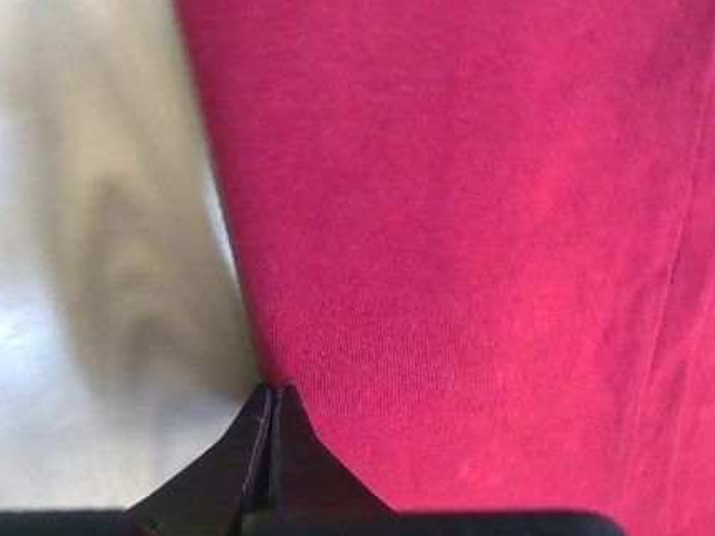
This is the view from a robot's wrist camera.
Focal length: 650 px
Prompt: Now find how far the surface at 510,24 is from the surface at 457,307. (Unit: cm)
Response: about 6.1 cm

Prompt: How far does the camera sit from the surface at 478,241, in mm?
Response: about 148 mm

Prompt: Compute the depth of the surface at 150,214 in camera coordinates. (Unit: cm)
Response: about 11.9 cm

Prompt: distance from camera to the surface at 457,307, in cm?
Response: about 15.3 cm

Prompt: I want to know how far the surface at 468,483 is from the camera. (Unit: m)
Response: about 0.181 m

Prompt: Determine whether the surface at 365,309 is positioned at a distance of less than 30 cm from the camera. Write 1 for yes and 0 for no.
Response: 1

